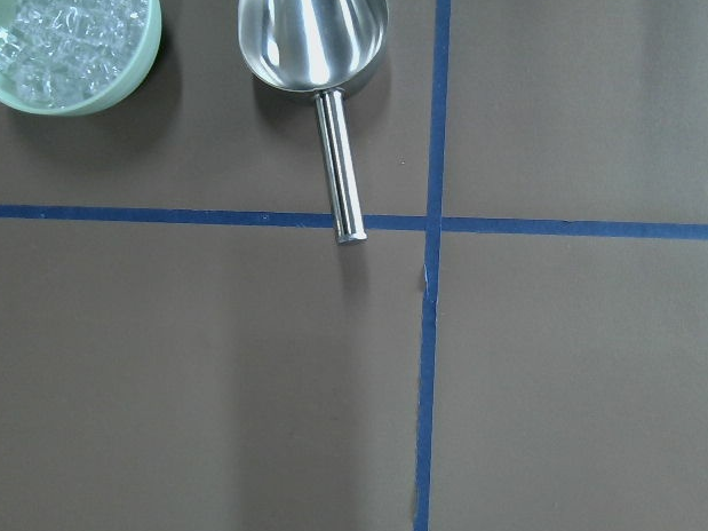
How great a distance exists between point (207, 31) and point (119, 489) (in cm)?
33.9

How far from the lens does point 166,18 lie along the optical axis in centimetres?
38.2

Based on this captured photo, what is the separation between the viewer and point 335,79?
34.9cm

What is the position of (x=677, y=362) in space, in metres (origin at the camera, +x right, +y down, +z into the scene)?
(0.213, 0.064, 0.349)

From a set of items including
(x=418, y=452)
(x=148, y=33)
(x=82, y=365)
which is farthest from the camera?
(x=82, y=365)

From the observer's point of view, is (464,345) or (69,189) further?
(69,189)

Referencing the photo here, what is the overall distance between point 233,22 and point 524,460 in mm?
367

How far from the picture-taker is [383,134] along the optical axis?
1.206 feet

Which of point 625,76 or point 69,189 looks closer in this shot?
point 625,76

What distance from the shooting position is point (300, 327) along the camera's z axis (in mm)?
374

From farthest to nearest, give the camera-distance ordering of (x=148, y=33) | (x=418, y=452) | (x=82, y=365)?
(x=82, y=365) → (x=418, y=452) → (x=148, y=33)

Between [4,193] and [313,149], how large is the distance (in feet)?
0.780

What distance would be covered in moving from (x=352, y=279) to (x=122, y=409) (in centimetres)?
19.4

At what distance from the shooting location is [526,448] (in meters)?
0.358

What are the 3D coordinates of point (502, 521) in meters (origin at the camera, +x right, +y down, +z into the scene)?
(0.101, 0.173, 0.360)

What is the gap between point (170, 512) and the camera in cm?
38.3

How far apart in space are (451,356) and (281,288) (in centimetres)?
12.7

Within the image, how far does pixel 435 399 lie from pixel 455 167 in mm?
160

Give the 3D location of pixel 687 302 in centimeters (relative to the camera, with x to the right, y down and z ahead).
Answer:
(22.0, 2.4, 34.8)

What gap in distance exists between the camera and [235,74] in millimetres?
378

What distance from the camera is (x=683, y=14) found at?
348 mm

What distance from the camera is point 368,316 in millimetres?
369
